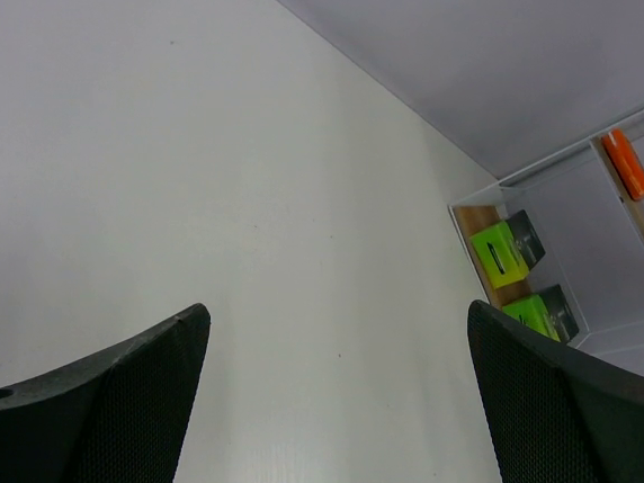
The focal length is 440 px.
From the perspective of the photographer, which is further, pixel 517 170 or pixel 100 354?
pixel 517 170

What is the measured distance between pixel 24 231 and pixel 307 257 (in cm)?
25.5

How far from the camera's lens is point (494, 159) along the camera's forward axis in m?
1.008

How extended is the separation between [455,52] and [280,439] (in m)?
0.678

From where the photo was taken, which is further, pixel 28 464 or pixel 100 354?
pixel 100 354

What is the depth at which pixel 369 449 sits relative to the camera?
0.425 m

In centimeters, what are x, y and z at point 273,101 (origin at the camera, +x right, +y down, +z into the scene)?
(-5.8, -16.7, 53.5)

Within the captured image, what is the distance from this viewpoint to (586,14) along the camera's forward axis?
696 millimetres

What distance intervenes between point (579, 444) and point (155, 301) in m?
0.312

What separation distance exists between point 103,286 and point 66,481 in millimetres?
267

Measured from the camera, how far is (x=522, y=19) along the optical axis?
704 mm

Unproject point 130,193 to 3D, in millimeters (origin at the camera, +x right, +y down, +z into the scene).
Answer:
(-153, -38, 358)

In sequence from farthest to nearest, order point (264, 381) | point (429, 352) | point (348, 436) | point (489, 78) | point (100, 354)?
point (489, 78), point (429, 352), point (348, 436), point (264, 381), point (100, 354)

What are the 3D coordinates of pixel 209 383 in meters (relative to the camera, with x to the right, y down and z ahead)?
(-0.086, 0.110, 0.341)

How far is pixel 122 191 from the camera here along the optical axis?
35.4 cm

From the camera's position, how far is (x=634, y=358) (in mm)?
766

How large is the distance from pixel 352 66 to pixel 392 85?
12.2 cm

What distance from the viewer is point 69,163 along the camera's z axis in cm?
33.3

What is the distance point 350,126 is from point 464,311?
32.5 centimetres

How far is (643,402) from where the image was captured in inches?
2.53

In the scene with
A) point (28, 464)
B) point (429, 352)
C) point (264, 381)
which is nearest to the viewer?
point (28, 464)

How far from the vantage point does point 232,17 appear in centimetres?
54.5

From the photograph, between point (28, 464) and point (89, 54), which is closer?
point (28, 464)
